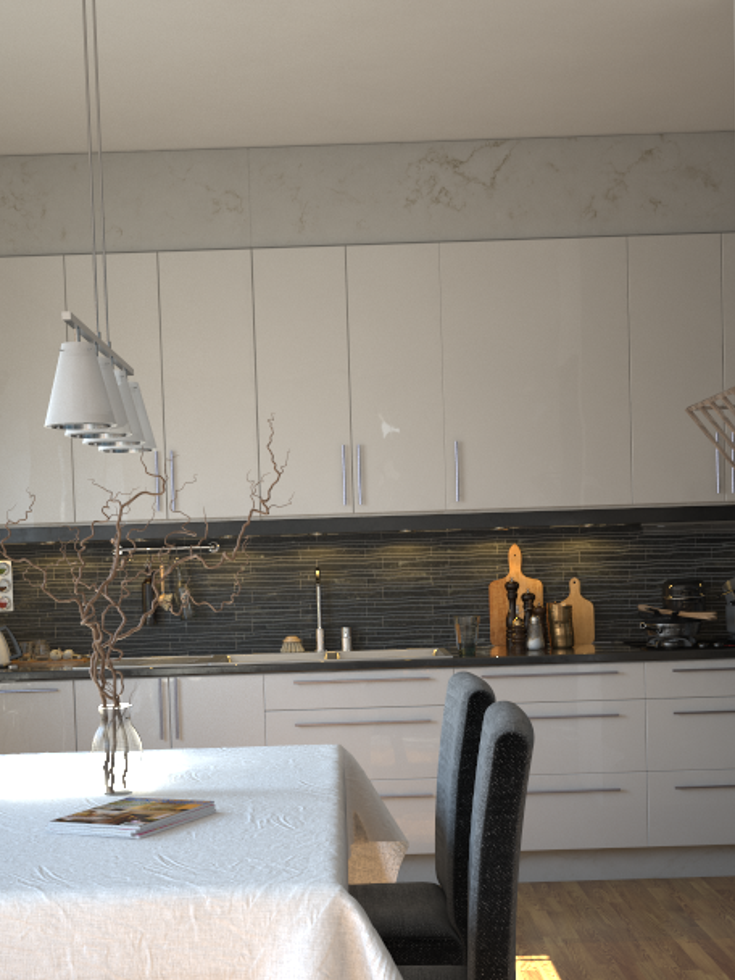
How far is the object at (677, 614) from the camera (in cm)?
558.3
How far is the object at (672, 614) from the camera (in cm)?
559.4
